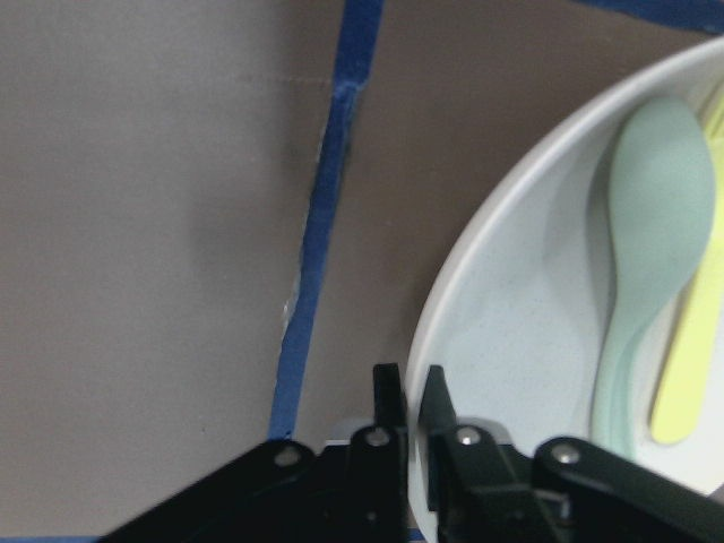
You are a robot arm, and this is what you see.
<question>Which is nearer to the camera, would you say: the spot at pixel (x=525, y=311) or the spot at pixel (x=629, y=410)?
[A] the spot at pixel (x=525, y=311)
[B] the spot at pixel (x=629, y=410)</question>
<answer>[A] the spot at pixel (x=525, y=311)</answer>
<question>Let me know the depth of the spot at pixel (x=398, y=293).
[A] 1 inch
[B] 7 inches
[C] 4 inches
[D] 2 inches</question>
<answer>[B] 7 inches</answer>
<question>Is it the spot at pixel (x=635, y=134) or the spot at pixel (x=583, y=524) that's farther from the camera?
[A] the spot at pixel (x=635, y=134)
[B] the spot at pixel (x=583, y=524)</question>
<answer>[A] the spot at pixel (x=635, y=134)</answer>
<question>please estimate depth for the spot at pixel (x=684, y=226)
[A] 12 inches
[B] 7 inches</question>
<answer>[B] 7 inches</answer>
<question>Looking at this photo, what's the depth of the spot at pixel (x=154, y=365)?
[A] 7 inches
[B] 4 inches</question>
<answer>[A] 7 inches</answer>
<question>I'd like to know the distance between the spot at pixel (x=583, y=524) and the spot at pixel (x=635, y=134).
[A] 4 inches
[B] 2 inches</question>
<answer>[A] 4 inches</answer>
